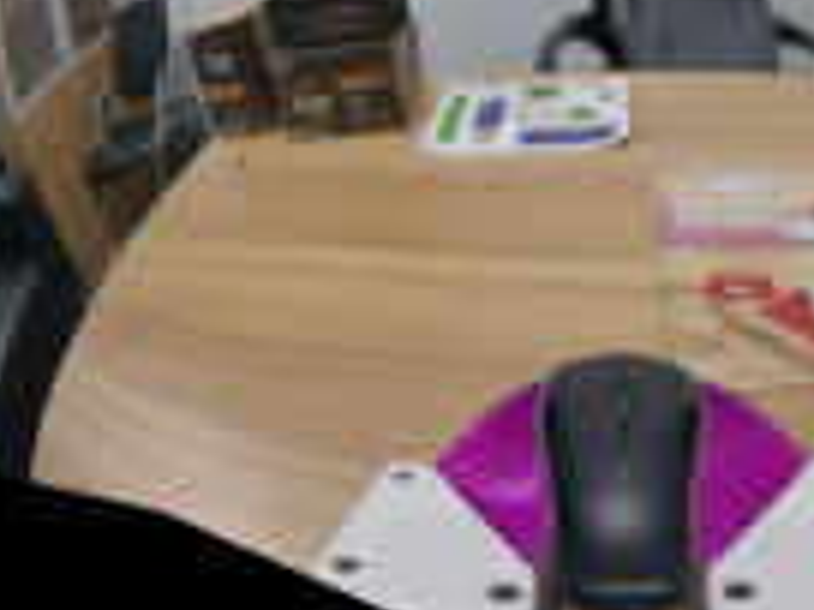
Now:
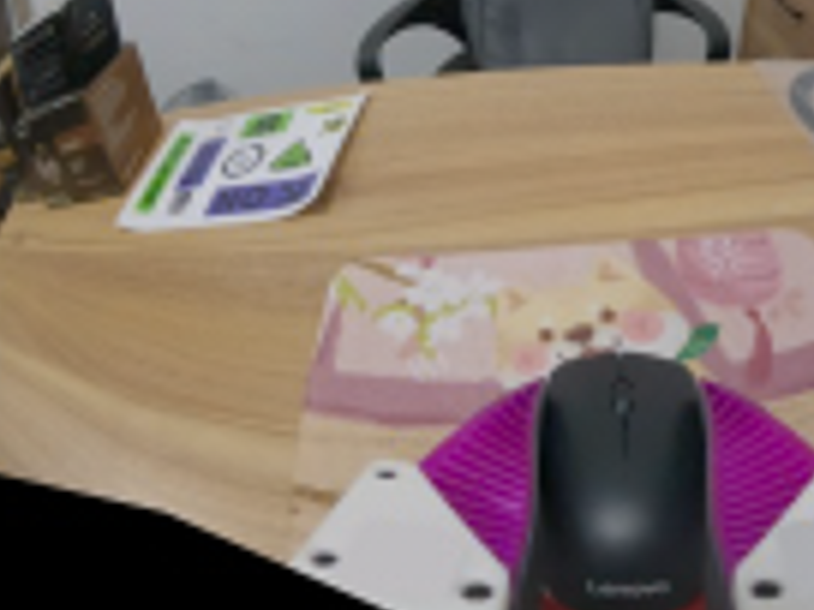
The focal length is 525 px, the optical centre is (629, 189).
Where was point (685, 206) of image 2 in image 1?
out of view
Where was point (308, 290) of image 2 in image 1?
[634, 187]
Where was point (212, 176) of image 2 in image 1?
[508, 121]
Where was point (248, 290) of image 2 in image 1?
[586, 186]
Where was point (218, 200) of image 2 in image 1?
[526, 136]
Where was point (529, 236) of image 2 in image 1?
[770, 164]
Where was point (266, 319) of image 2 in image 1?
[609, 201]
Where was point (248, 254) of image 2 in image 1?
[575, 167]
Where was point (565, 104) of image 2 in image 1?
[765, 97]
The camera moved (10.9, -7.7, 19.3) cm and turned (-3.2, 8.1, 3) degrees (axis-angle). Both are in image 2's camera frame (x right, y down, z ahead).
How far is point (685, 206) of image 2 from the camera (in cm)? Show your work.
Match in image 1: out of view, so can't triangulate
Depth by eye ≈ 29.6 cm
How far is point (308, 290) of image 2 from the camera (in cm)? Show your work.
Match in image 1: (634, 187)
Lens distortion: too large to triangulate
Depth by eye ≈ 22.9 cm
